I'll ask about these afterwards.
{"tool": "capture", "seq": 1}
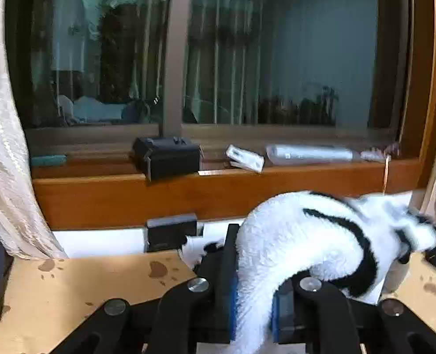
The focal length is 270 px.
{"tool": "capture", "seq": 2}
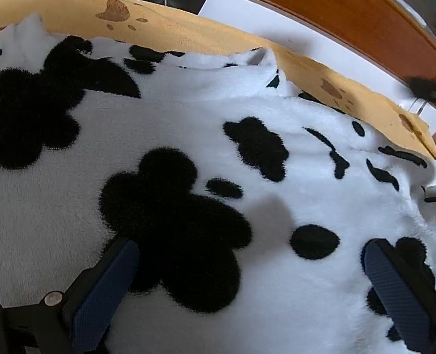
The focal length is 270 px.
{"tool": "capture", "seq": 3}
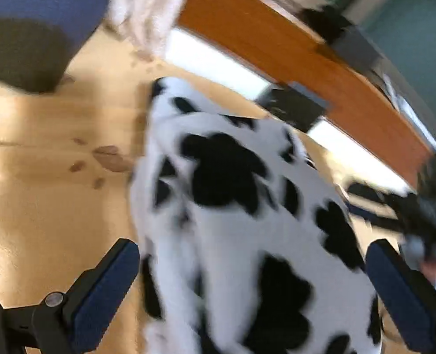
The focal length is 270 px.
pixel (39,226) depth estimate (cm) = 15.7
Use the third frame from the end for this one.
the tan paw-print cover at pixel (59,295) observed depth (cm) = 38.1
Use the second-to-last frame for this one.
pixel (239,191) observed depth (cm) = 14.8
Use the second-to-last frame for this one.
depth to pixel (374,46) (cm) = 36.5
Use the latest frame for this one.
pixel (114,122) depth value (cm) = 25.2
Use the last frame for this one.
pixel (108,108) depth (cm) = 25.8
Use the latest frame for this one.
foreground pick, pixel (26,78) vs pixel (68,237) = pixel (68,237)
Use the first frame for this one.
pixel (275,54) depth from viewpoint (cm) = 60.3
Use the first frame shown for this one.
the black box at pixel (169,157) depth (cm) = 46.7
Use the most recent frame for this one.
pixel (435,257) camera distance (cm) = 22.7
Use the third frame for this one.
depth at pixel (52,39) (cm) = 20.1
